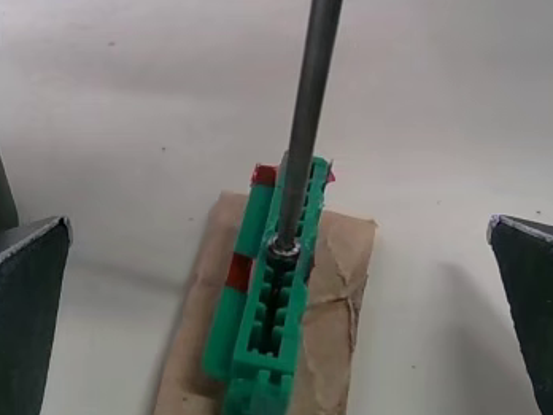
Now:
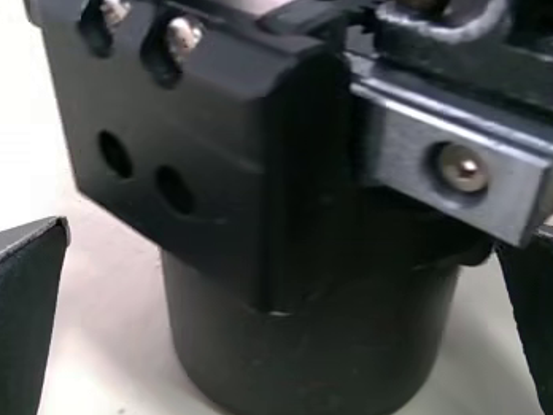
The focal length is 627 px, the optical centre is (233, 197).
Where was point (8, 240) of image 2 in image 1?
on the gripper
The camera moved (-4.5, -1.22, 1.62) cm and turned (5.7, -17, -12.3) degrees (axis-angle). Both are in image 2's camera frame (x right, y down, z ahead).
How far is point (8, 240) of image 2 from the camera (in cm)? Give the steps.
Same point in image 1: it moves with the camera, so can't triangulate
Depth by eye ≈ 8.2 cm
